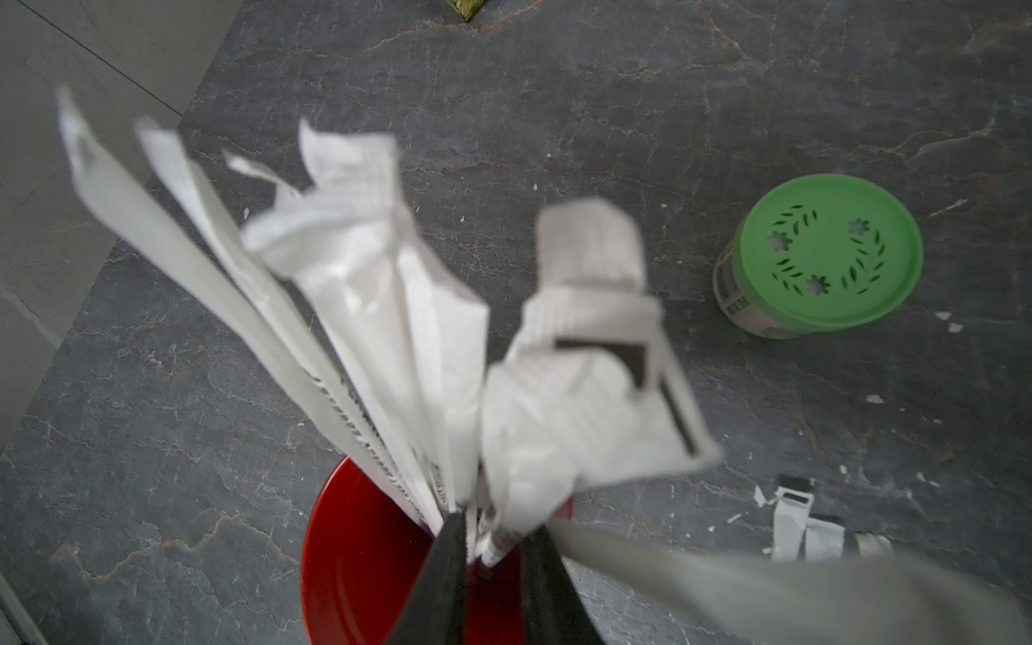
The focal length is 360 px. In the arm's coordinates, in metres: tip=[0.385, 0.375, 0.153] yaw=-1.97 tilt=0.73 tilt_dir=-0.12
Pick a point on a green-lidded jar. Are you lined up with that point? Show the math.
Green-lidded jar: at (818, 265)
Going straight down, the gripper lands at: (552, 464)
Offset right in the picture ≈ 0.129 m
Offset up in the picture ≈ 0.090 m
Picture right, in the arm's axes = (cos(yaw), sin(yaw)) = (cos(-1.97), sin(-1.97)) = (-0.389, -0.921)
Picture up, in the arm's axes = (-sin(yaw), cos(yaw)) = (0.921, -0.389)
Move = offset right × picture right + offset up × picture up = 0.129 × (-0.389, -0.921) + 0.090 × (0.921, -0.389) = (0.033, -0.154) m
Target = tip + move = (0.385, 0.375) + (0.033, -0.154) = (0.418, 0.221) m
Length of the move = √(0.033² + (-0.154)²) = 0.157 m
Lined up (within 0.02 m)? 0.157 ≥ 0.02, so no
